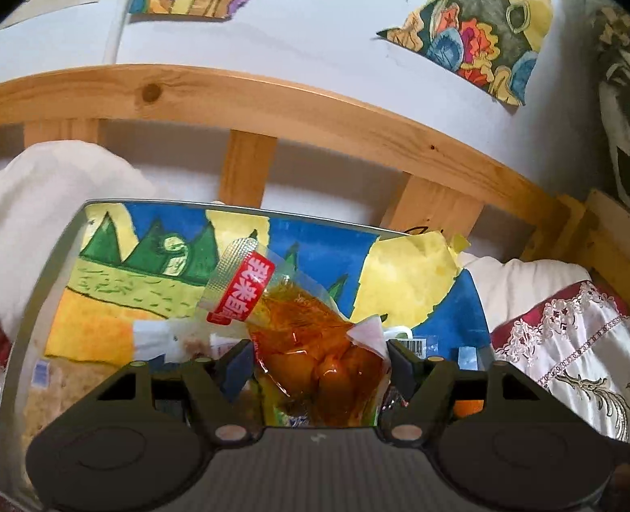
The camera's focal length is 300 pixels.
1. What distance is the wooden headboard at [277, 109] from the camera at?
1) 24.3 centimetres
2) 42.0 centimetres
1) 24.3 centimetres
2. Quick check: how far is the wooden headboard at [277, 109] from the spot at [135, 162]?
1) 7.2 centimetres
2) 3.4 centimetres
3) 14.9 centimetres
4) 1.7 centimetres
3) 14.9 centimetres
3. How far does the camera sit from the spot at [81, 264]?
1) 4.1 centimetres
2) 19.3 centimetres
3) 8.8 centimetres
2) 19.3 centimetres
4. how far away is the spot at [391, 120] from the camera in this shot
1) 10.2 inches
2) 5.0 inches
1) 10.2 inches
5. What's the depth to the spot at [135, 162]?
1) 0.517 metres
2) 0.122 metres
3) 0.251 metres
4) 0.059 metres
3) 0.251 metres
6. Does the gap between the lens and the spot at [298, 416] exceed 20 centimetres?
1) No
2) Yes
1) No
